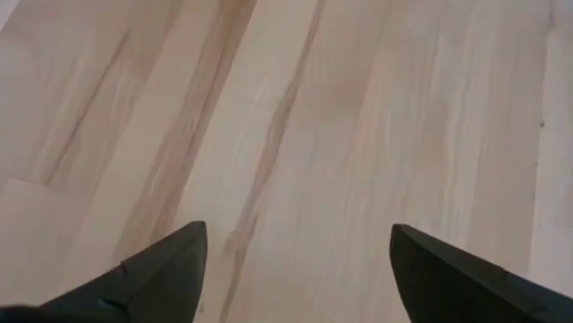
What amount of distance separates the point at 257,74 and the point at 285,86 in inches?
0.80

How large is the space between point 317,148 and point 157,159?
0.325ft

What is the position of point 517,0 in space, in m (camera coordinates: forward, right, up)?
(0.306, 0.191, 0.133)

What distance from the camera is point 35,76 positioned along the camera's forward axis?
0.205m

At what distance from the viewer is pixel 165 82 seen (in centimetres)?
22.1

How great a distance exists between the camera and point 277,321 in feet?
0.640

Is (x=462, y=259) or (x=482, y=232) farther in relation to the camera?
(x=482, y=232)

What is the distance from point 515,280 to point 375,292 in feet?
0.497

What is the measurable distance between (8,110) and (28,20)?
61 millimetres

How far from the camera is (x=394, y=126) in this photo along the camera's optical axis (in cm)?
24.8

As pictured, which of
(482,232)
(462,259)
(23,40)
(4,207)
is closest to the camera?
(462,259)

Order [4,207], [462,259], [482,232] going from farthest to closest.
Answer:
[482,232], [4,207], [462,259]

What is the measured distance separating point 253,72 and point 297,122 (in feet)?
0.146

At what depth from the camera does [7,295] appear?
6.69 inches

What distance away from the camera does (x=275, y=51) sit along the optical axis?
244 millimetres

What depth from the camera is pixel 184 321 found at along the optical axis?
84 mm

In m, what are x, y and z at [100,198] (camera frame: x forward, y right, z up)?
(0.193, -0.105, -0.021)

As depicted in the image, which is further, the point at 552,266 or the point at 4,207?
the point at 552,266

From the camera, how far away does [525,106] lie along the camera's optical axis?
0.908ft

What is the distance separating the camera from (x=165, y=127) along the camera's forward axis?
0.699 feet

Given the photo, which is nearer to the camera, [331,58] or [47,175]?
[47,175]

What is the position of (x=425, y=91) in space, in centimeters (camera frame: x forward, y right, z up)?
(26.1, 9.9, 5.0)

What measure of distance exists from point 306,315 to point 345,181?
0.085m
